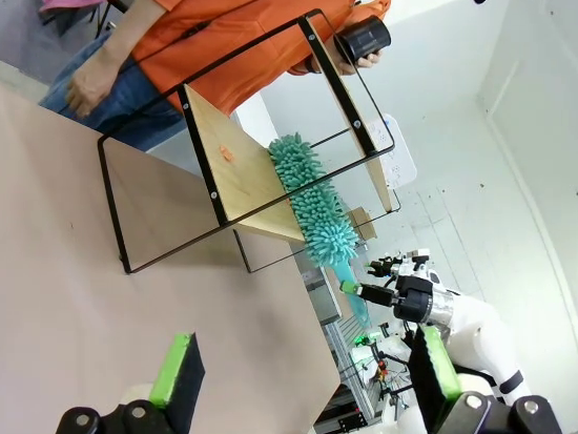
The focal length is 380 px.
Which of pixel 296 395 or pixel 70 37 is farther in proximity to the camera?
pixel 70 37

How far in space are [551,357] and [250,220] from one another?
4063 millimetres

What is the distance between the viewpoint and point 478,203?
140.71 inches

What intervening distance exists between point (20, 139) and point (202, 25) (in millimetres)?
405

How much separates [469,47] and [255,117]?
1.997 metres

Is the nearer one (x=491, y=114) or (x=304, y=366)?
(x=304, y=366)

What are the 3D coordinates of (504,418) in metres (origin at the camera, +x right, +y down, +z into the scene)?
(0.058, 0.054, 0.080)

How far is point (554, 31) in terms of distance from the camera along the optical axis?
5.672 feet

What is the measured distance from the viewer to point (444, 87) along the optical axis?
3108 mm

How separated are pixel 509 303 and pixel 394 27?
2.854 meters

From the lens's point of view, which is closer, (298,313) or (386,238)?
(298,313)

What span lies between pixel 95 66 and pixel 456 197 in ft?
12.150

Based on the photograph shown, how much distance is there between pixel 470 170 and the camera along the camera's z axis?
11.932 ft

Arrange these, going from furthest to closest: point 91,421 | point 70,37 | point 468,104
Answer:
point 468,104 → point 70,37 → point 91,421

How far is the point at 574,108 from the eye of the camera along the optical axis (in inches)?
76.91

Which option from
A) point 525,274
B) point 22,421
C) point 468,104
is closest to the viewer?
point 22,421

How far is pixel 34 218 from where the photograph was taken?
0.341 meters

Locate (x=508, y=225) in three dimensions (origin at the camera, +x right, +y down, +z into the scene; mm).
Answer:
(2232, 67, 3443)

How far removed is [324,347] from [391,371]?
1.733 m

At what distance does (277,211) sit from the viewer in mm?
625

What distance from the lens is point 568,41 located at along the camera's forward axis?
1.657 metres

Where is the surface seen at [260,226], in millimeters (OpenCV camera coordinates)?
(-38, 12, 506)

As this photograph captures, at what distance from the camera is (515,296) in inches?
131.02
